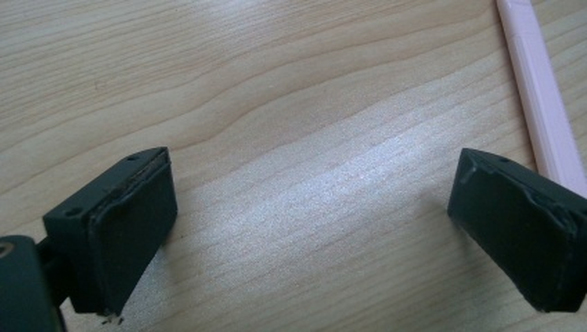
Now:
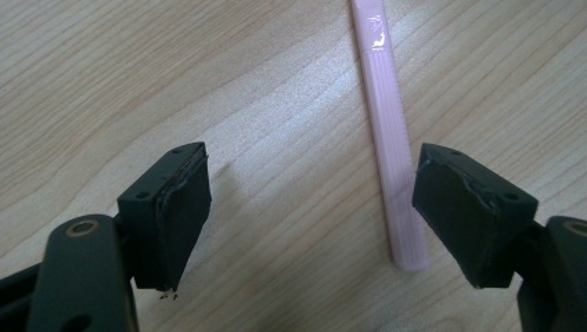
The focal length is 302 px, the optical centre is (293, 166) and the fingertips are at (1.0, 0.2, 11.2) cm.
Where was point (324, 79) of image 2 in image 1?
[467, 56]
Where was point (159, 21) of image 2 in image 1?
out of view
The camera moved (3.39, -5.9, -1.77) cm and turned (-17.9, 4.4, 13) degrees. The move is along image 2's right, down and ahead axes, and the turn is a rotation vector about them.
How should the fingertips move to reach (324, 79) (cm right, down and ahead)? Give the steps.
Match in image 1: (467, 56)
Lens distortion: small
With the camera's turn undone = (467, 56) rotated by (17.9, -4.4, -13) degrees = (425, -104)
Disparity in y = -104 − 79 = -183 px
Pixels from centre = -104 − 166 = -270 px
Depth = (focal length × move down − pixels from centre × move ahead) ÷ disparity = (302 × (-5.9) − (-270) × (-1.77)) ÷ (-183) = (-1781.8 − 477.9) ÷ (-183) = -2259.7 ÷ (-183) = 12.3 cm
Right of the camera = (x − centre x) × depth ÷ focal length = (324 − 293) × 12.3 ÷ 302 = 1.3 cm
Down from the camera = (y − centre y) × depth ÷ focal length = (79 − 166) × 12.3 ÷ 302 = -3.5 cm
Offset = (right, down, depth) − fingertips = (1.3, -3.5, 12.3) − (1.0, 0.2, 11.2) = (0.3, -3.7, 1.1) cm
Between the fingers? no
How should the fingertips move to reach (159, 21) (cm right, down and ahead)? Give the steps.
Match in image 1: out of view, so can't triangulate
Depth ≈ 12.4 cm
Right of the camera = (x − centre x) × depth ÷ focal length = (159 − 293) × 12.4 ÷ 302 = -5.5 cm
Down from the camera = (y − centre y) × depth ÷ focal length = (21 − 166) × 12.4 ÷ 302 = -6.0 cm
Offset = (right, down, depth) − fingertips = (-5.5, -6.0, 12.4) − (1.0, 0.2, 11.2) = (-6.5, -6.2, 1.2) cm
Between the fingers? no
